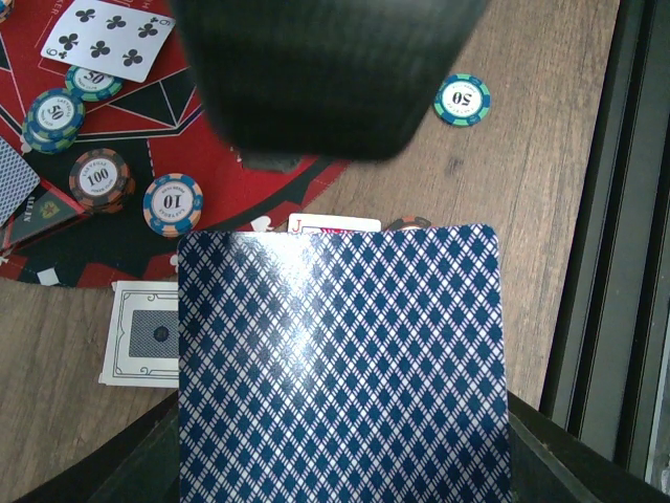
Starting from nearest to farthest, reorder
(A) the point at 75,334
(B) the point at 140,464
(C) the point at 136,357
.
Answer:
(B) the point at 140,464 < (C) the point at 136,357 < (A) the point at 75,334

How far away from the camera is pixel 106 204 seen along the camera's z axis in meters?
0.268

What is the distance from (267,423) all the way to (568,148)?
290 millimetres

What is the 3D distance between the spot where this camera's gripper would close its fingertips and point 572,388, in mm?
221

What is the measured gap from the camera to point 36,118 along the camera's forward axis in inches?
11.47

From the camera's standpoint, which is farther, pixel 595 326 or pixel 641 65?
pixel 641 65

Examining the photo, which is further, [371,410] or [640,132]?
[640,132]

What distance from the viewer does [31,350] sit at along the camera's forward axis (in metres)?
0.274

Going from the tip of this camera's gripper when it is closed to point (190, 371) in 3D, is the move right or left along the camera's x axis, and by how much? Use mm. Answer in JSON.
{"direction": "left", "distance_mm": 27}

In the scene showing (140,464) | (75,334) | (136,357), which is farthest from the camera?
(75,334)

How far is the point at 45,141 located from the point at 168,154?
0.089 meters

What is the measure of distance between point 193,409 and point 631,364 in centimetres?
28.1

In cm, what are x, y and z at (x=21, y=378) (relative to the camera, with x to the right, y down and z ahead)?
(-21.2, 8.2, 27.1)

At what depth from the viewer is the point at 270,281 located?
0.241 ft

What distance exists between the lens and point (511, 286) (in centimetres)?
26.6

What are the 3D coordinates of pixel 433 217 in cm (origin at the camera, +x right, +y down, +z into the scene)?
(6.4, -2.5, 27.7)

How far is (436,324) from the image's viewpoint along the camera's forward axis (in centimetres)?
7.3

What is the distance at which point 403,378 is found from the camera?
7.1 centimetres

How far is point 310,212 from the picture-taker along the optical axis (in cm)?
28.1

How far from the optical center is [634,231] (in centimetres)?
26.8

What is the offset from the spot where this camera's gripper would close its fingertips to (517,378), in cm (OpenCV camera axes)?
(11.1, 4.3, 16.0)

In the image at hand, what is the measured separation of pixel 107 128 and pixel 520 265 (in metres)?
0.308

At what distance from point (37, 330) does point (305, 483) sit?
299mm

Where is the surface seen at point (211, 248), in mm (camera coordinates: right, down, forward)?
(-23, -1, 74)

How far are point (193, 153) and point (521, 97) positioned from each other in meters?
0.237

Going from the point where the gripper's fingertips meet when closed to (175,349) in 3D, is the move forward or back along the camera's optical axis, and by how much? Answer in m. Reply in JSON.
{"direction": "forward", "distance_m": 0.154}
